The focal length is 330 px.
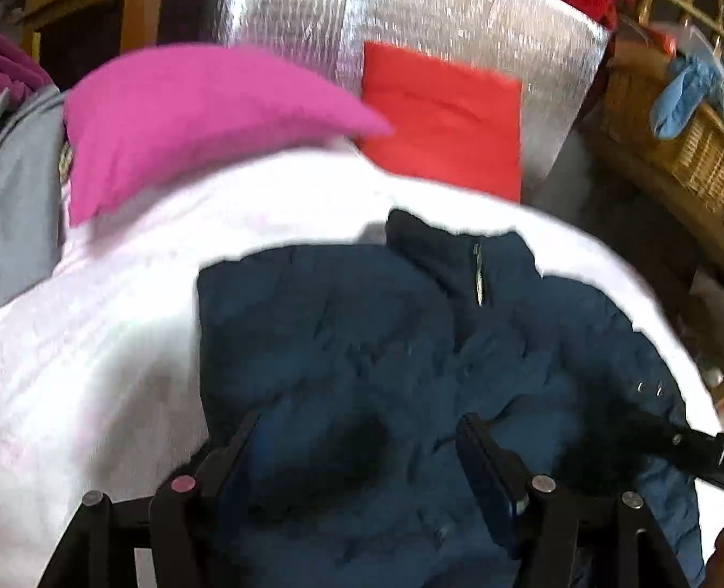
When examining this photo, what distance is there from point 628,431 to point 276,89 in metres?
0.467

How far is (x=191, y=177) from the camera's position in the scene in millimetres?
353

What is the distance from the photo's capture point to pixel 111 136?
0.220 m

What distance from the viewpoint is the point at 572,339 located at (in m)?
0.239

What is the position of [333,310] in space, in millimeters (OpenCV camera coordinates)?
(-19, 11, 220)

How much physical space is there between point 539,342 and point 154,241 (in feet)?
1.321

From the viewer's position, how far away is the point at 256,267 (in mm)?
264

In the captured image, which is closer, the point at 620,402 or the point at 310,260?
the point at 620,402

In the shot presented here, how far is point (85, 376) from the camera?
7.35 inches

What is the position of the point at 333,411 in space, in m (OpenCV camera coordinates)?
(-0.015, 0.061, 0.164)

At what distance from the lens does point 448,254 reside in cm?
31.2

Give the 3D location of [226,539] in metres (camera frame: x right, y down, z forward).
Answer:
(-0.032, 0.057, 0.057)

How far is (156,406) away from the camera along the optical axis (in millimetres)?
188

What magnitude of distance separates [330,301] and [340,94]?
314 mm

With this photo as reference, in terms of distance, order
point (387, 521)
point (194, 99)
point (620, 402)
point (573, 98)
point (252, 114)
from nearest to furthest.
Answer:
point (387, 521) → point (620, 402) → point (194, 99) → point (252, 114) → point (573, 98)

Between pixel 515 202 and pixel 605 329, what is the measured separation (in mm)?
463

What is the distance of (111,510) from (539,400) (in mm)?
222

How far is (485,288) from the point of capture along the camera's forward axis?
308 mm

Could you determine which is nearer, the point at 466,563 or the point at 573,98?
the point at 466,563

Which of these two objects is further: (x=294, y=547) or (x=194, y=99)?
(x=194, y=99)

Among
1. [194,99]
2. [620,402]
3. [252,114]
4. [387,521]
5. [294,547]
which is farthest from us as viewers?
[252,114]

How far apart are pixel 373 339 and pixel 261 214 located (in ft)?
0.824

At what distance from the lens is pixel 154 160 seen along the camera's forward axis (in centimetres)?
25.2
